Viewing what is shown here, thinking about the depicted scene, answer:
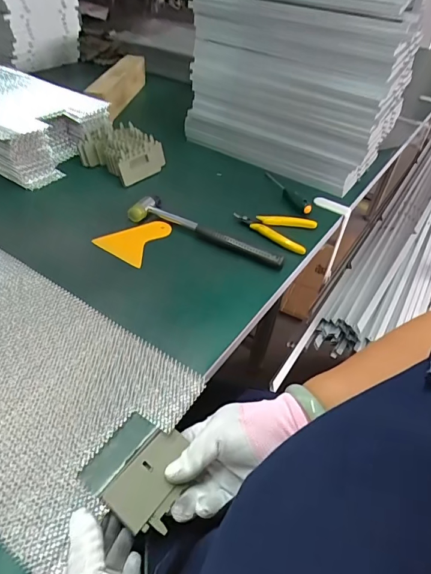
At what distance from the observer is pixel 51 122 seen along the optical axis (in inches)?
26.46

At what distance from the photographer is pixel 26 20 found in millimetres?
927

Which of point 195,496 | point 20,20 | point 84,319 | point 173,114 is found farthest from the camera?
point 20,20

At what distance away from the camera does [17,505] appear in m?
0.314

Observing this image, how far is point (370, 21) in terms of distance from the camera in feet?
1.764

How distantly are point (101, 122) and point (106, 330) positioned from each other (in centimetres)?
43.3

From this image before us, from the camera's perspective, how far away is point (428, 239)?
2.736ft

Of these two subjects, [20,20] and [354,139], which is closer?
[354,139]

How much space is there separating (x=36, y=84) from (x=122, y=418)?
663mm

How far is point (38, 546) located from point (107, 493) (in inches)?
2.28

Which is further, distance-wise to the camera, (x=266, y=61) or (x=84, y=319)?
(x=266, y=61)

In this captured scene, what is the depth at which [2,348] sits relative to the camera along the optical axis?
0.412 metres

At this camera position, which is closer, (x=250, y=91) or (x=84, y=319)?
(x=84, y=319)

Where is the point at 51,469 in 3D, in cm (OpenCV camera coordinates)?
(-13.9, 15.4, 33.5)

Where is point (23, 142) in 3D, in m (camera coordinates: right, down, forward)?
(-0.290, -0.218, 0.588)

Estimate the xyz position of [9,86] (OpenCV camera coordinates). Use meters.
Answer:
(-0.373, -0.364, 0.706)

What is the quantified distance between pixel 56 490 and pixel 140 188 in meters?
0.476

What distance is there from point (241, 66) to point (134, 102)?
237mm

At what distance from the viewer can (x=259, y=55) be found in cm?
64.3

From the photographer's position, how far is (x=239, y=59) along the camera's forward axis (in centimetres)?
67.5

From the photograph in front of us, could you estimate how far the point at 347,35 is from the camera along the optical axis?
0.545m

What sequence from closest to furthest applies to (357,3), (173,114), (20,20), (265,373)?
(357,3) < (173,114) < (20,20) < (265,373)

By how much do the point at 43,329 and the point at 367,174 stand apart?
641 mm
